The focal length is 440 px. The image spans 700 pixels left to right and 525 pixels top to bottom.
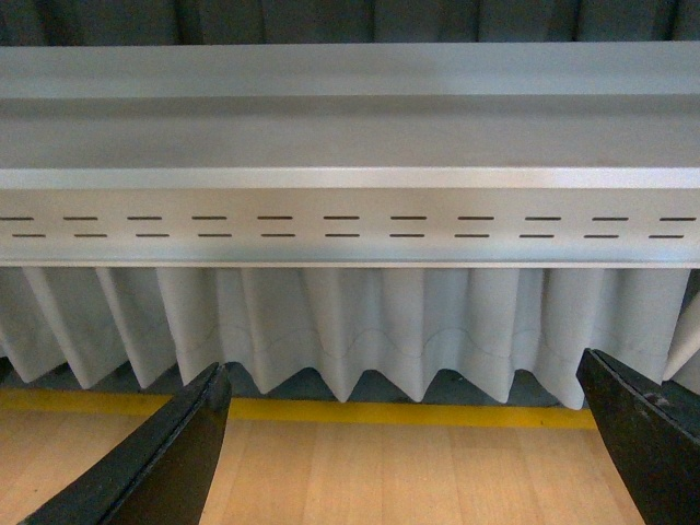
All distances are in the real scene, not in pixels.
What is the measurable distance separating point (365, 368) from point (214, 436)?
718mm

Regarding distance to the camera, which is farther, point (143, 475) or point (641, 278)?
point (641, 278)

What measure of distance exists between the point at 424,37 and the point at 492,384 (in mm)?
552

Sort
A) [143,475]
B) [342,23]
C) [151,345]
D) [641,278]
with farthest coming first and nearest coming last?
[151,345]
[641,278]
[342,23]
[143,475]

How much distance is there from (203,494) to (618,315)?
2.502ft

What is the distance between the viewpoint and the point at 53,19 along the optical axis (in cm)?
54.6

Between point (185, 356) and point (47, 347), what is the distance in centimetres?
30.8

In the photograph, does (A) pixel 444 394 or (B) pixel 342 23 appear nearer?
(B) pixel 342 23

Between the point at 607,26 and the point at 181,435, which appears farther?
the point at 607,26

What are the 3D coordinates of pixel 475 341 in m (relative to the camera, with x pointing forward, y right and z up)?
(0.752, 0.215, -0.128)

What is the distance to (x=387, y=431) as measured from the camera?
750 millimetres

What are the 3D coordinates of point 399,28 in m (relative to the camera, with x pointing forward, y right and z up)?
(0.514, 0.058, 0.284)

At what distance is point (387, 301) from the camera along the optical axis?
0.71 metres

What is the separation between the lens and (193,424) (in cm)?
8.0

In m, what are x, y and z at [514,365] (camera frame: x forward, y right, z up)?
(0.777, 0.294, -0.176)

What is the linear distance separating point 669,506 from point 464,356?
0.74m

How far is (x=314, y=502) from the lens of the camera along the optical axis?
665mm

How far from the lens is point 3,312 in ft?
2.58

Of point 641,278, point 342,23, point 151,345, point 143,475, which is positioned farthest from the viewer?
point 151,345

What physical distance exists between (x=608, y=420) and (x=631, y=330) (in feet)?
2.39

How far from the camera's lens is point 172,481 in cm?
7.4

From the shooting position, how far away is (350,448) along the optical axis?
725 millimetres

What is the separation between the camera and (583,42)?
1.678 feet
